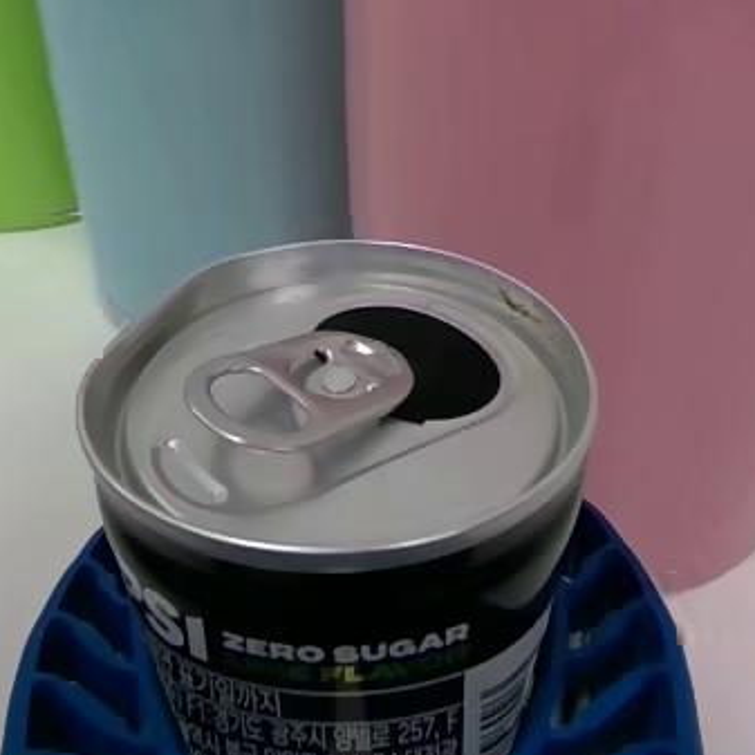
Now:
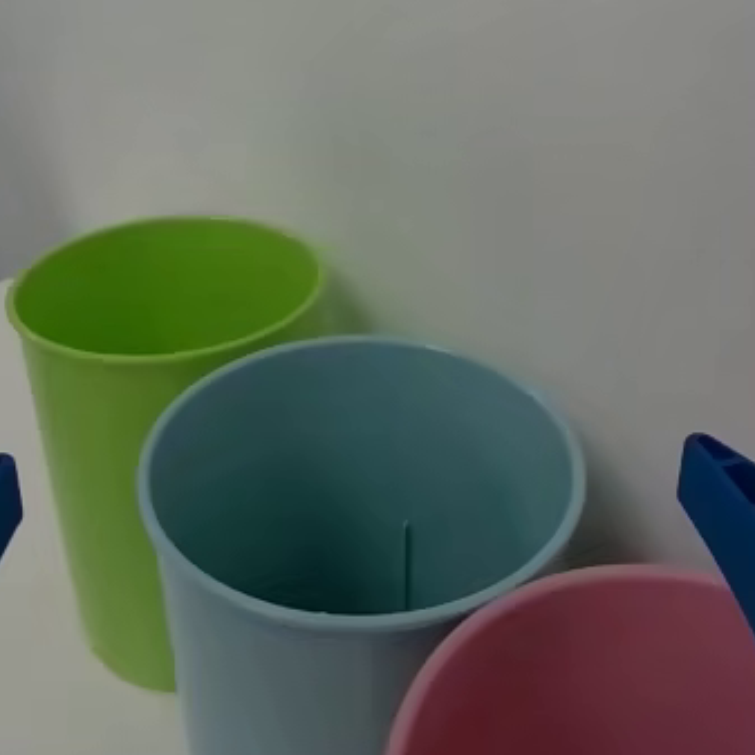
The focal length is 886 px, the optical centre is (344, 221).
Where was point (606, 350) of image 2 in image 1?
out of view
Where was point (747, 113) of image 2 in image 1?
out of view
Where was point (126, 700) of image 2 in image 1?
out of view
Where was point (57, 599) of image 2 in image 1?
out of view
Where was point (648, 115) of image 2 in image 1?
out of view
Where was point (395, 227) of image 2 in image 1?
out of view
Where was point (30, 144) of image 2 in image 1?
out of view
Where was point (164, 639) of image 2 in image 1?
[9, 159]
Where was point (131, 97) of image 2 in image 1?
out of view
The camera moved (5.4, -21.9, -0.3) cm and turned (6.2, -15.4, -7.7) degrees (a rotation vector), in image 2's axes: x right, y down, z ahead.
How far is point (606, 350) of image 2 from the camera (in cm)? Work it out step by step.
In image 1: out of view, so can't triangulate
Estimated depth ~ 35.2 cm
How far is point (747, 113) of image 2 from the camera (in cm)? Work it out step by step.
In image 1: out of view, so can't triangulate
Estimated depth ~ 27.7 cm
